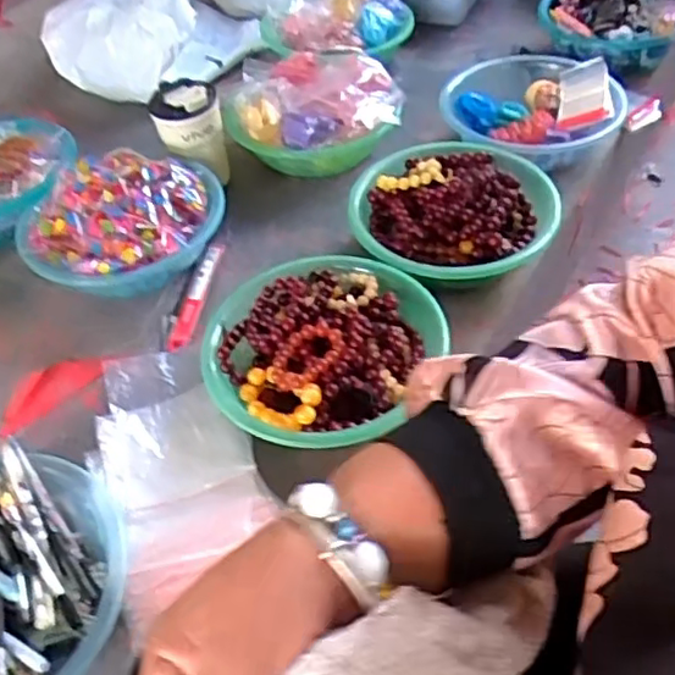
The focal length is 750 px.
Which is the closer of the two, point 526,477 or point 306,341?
point 526,477

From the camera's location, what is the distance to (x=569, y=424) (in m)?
0.31

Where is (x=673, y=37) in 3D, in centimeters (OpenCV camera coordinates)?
(48.9, -43.7, 108.6)

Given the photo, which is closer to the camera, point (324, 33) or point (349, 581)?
point (349, 581)

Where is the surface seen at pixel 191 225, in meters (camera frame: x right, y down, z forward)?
(-0.176, -0.135, 0.905)

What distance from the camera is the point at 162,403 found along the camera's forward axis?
0.75 meters

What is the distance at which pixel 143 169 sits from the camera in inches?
35.52

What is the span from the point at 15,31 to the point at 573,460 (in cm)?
154.2

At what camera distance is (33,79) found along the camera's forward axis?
4.491 ft

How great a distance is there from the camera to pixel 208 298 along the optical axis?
915 millimetres

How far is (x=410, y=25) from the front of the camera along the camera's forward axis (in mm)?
1211

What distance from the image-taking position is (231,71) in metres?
1.21

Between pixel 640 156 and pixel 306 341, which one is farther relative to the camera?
pixel 640 156

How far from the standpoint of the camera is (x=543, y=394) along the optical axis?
0.31 meters

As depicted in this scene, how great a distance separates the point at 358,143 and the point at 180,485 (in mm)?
518

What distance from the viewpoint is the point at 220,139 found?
0.98 m

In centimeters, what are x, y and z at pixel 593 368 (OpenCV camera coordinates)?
(11.1, 1.3, 32.3)

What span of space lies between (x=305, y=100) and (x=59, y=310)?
423 millimetres

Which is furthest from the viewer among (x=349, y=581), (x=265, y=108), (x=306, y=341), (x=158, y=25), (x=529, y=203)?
(x=158, y=25)

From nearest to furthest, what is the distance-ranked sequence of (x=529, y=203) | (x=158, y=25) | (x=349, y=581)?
1. (x=349, y=581)
2. (x=529, y=203)
3. (x=158, y=25)

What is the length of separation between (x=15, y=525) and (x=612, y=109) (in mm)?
835

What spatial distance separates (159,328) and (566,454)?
0.64 metres

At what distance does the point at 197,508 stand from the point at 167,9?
0.83 m
